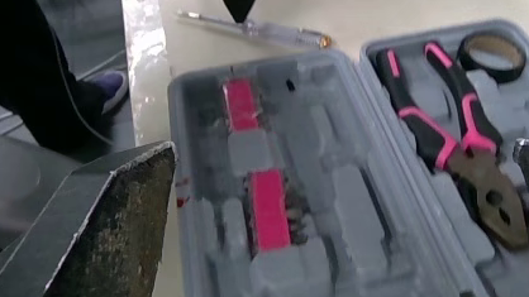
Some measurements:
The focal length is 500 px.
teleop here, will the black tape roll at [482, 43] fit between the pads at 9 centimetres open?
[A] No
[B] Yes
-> B
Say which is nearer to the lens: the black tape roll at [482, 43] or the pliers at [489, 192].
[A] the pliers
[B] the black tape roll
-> A
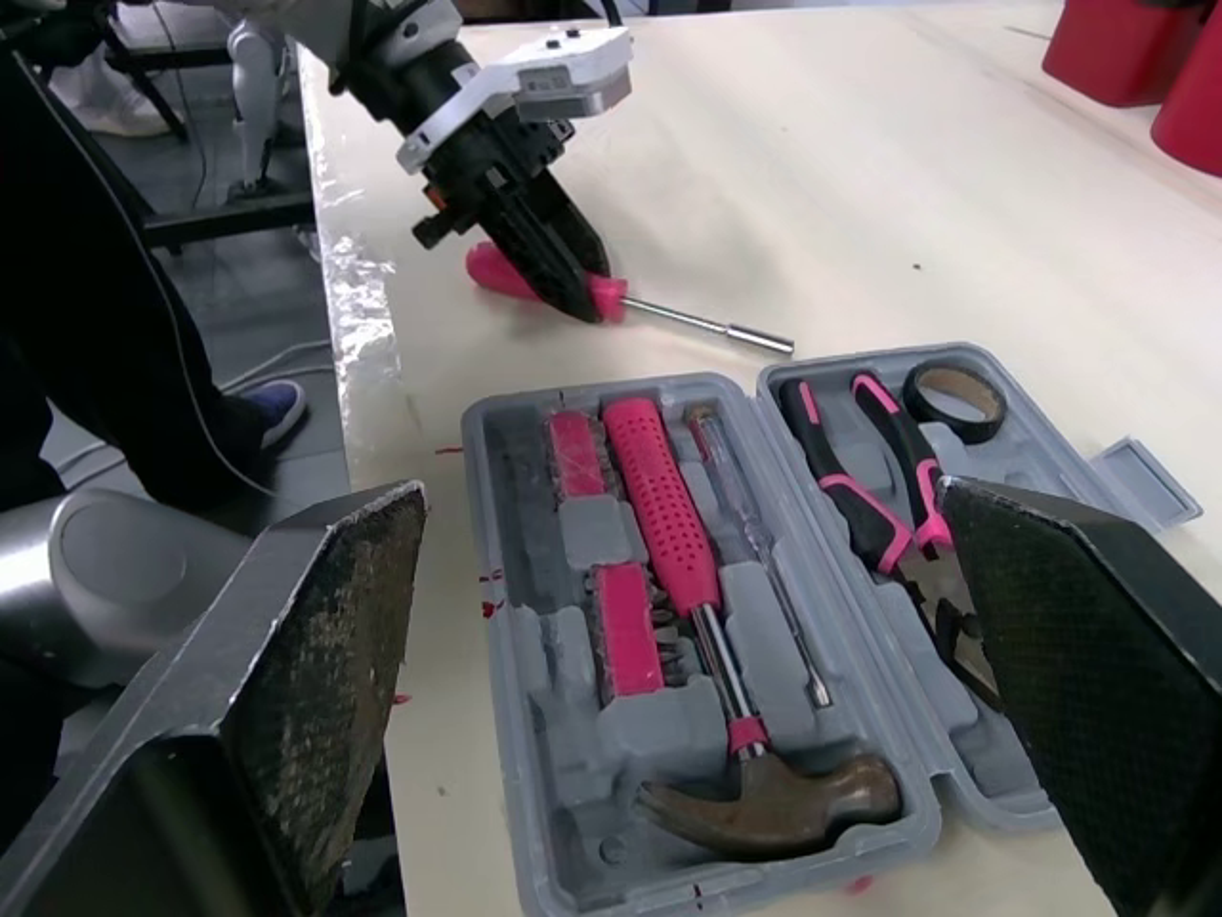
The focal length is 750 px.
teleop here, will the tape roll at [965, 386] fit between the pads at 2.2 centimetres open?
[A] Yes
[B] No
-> B
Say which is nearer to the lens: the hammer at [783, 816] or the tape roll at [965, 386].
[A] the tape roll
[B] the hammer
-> B
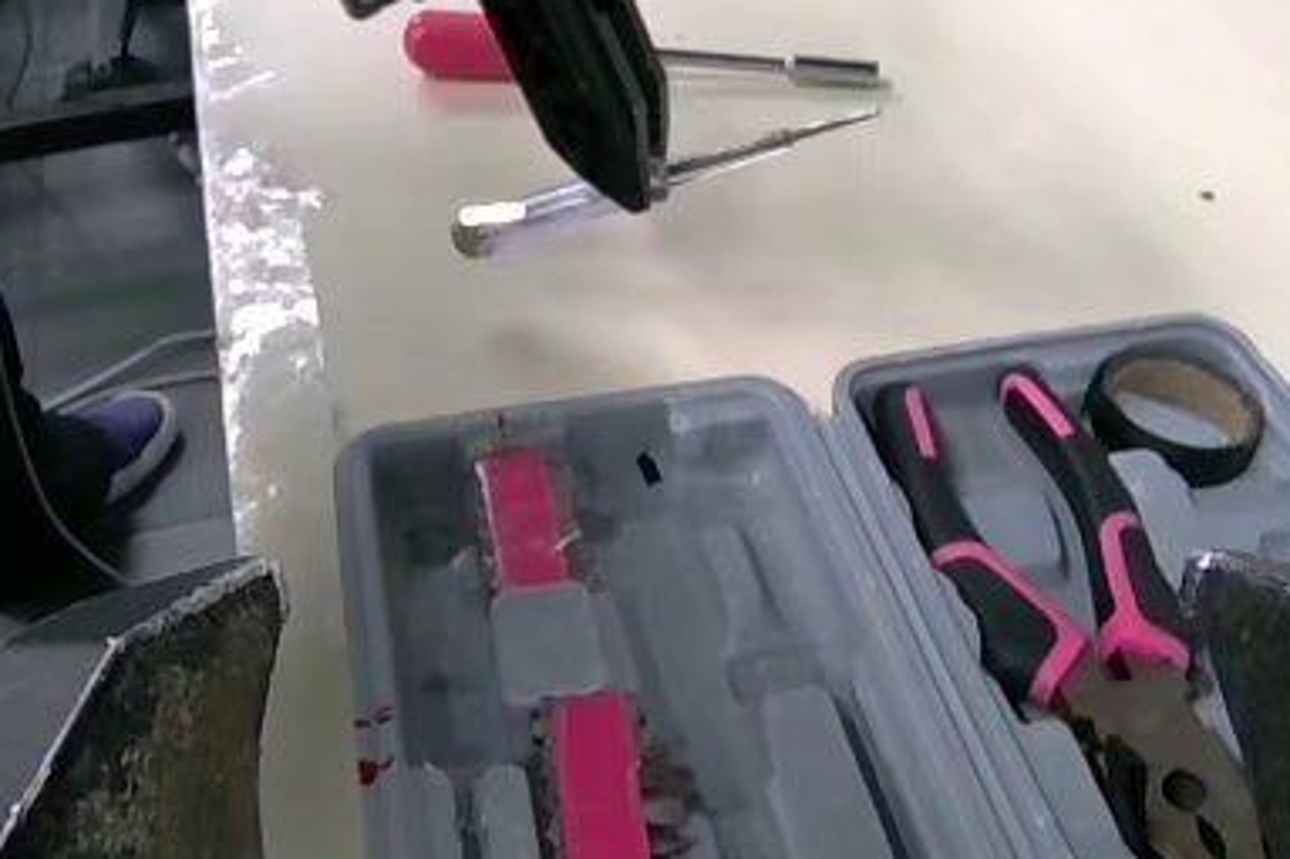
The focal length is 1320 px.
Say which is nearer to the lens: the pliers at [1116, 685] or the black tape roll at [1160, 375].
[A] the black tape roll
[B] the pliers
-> B
